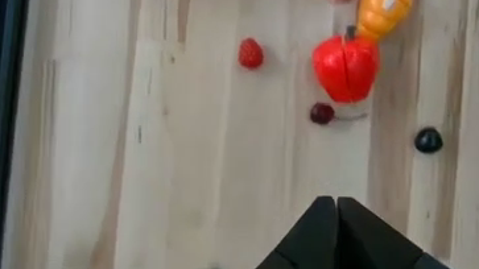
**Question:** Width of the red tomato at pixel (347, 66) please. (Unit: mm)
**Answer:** ~54 millimeters

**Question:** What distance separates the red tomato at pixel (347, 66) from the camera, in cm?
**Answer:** ~35.5 centimeters

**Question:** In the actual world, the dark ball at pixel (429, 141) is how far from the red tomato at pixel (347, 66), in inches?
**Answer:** ~4.2 inches

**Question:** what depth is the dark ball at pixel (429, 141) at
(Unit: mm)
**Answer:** ~391 millimeters

